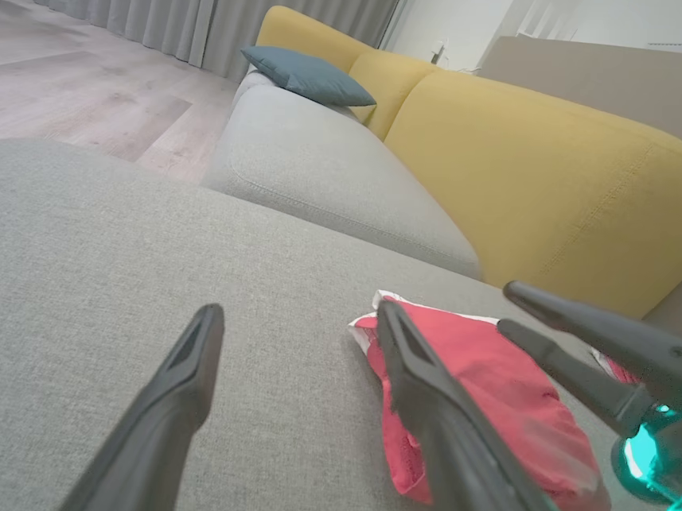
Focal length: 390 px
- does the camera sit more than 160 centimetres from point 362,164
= no
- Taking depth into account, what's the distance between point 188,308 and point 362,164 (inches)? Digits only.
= 29.1
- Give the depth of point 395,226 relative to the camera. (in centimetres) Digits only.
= 73.3
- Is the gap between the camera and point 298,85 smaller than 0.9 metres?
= no
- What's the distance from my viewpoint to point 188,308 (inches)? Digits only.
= 9.9
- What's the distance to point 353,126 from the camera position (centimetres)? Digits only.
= 147.1
